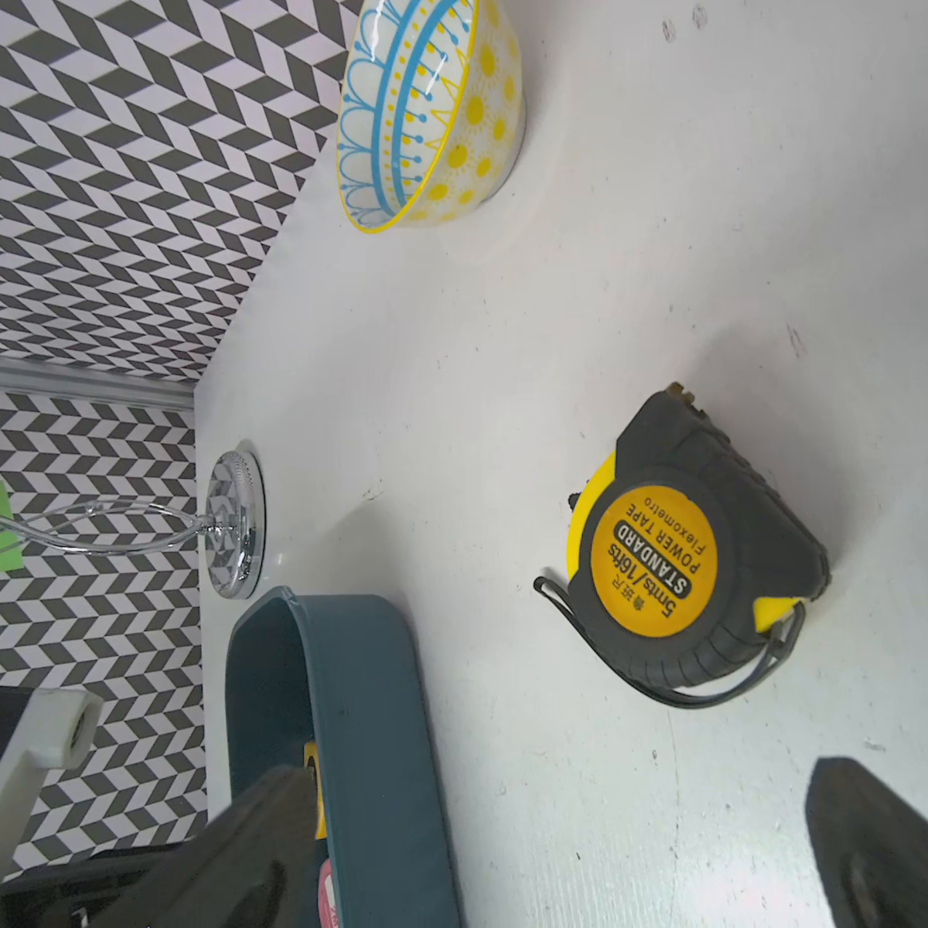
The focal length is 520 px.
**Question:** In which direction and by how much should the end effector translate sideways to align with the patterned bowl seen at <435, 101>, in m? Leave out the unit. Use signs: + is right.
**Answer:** -0.048

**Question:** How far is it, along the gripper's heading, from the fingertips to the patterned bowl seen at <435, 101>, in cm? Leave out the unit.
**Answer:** 26.1

